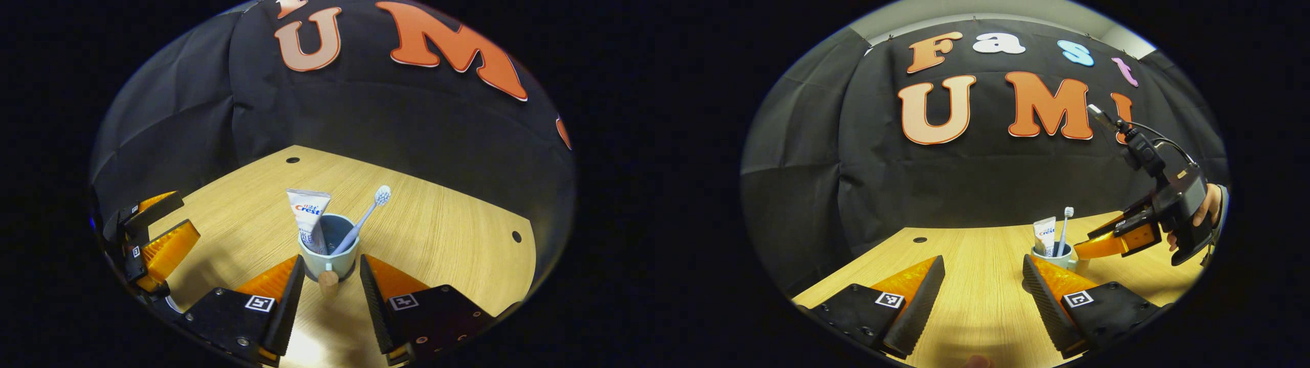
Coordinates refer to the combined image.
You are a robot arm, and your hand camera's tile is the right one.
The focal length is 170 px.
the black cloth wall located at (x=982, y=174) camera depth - 618 millimeters
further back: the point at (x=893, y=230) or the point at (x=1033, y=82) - The point at (x=893, y=230)
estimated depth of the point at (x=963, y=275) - 387 millimeters
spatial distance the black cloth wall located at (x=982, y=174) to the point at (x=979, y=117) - 243 millimeters
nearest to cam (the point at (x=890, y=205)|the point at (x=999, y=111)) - The point at (x=999, y=111)
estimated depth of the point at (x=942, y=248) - 537 millimeters
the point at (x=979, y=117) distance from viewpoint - 542 millimeters
